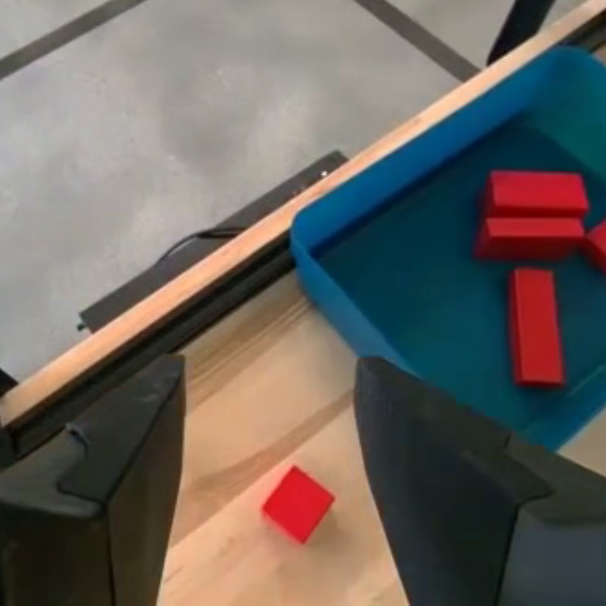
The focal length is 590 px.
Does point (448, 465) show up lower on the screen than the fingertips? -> yes
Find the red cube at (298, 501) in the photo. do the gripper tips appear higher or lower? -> higher
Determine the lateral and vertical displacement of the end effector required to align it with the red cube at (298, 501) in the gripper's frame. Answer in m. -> right by 0.028 meters and down by 0.164 meters
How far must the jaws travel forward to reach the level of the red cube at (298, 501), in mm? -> about 163 millimeters
